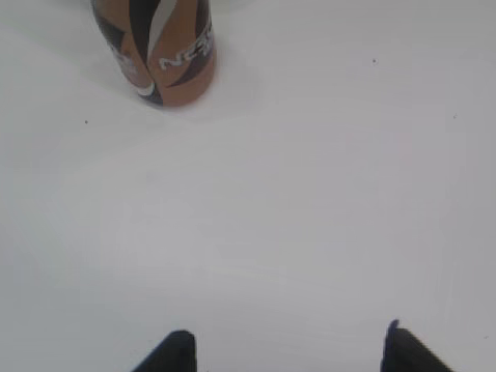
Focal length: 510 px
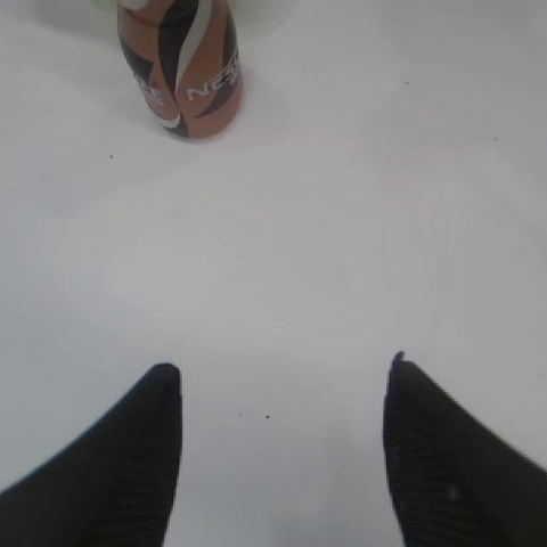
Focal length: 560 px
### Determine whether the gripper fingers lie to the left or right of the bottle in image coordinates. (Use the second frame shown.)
right

